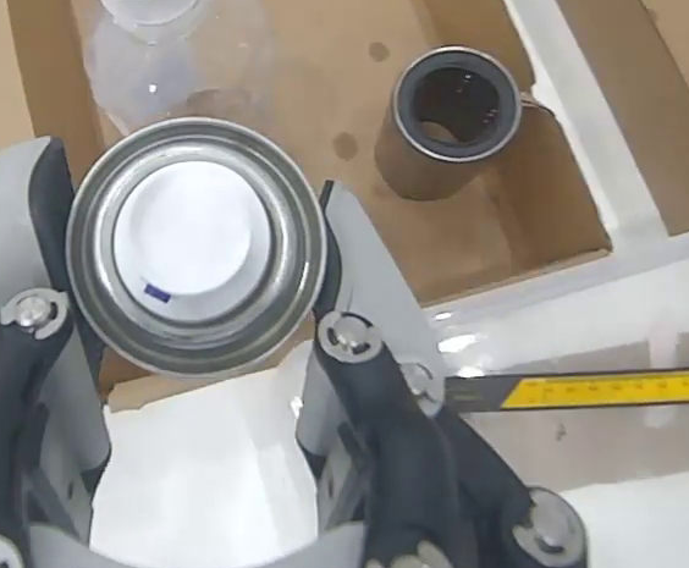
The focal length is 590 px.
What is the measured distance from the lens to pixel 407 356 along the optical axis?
105 mm

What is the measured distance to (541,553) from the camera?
0.273 feet

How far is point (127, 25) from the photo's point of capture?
0.461 feet

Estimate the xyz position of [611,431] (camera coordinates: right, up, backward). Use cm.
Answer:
(11.9, -6.6, -31.3)

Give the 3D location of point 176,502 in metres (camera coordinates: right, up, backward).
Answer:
(-0.082, -0.108, -0.294)

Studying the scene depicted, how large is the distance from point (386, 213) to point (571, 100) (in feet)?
0.374

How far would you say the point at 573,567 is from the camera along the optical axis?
8.3 centimetres

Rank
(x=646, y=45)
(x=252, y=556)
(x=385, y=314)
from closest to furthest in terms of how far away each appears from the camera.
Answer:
(x=385, y=314), (x=646, y=45), (x=252, y=556)

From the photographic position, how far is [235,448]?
0.981ft

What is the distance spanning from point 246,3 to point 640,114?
8.35 inches

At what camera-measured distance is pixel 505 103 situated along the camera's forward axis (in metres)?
0.251

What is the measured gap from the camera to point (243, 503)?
297 mm

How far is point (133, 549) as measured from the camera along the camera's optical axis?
0.291 m

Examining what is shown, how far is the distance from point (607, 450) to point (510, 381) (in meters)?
0.054

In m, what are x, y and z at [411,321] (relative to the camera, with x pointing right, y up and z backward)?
(0.011, -0.006, -0.110)

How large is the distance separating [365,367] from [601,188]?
268 millimetres

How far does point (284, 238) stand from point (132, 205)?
0.097ft

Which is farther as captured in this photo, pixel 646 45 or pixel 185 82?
pixel 646 45

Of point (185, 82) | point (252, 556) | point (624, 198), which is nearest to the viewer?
point (185, 82)

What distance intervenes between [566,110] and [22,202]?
297 millimetres

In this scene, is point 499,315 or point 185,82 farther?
point 499,315

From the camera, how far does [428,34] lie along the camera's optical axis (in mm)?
323
